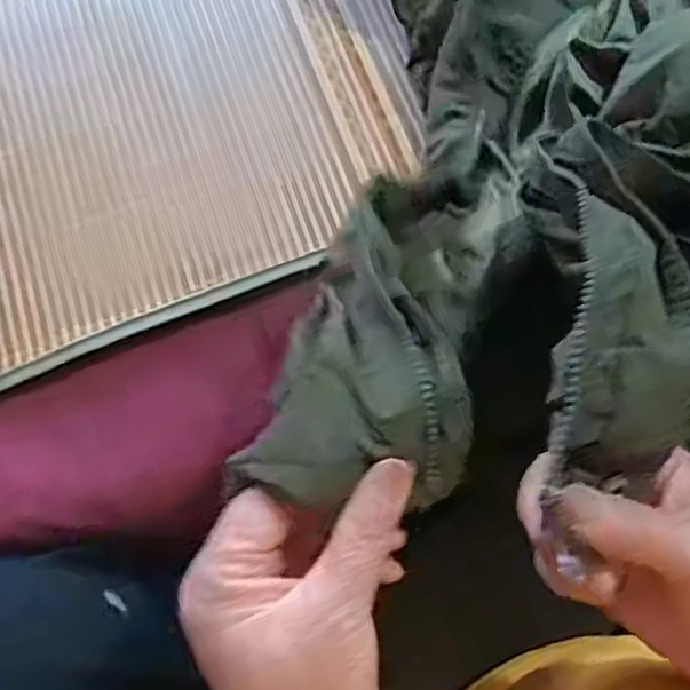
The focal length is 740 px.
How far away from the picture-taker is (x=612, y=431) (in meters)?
0.258

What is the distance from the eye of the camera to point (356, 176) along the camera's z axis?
470 mm

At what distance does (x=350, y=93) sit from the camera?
1.635ft

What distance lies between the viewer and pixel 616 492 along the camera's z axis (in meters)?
0.273

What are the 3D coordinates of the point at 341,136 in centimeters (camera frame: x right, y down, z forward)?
(0.5, -13.3, 48.4)

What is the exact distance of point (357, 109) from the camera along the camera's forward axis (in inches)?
19.37

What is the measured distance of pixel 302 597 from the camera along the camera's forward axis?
0.897ft

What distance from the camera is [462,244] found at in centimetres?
39.6

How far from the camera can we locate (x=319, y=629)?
272 mm

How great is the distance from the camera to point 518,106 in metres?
0.443
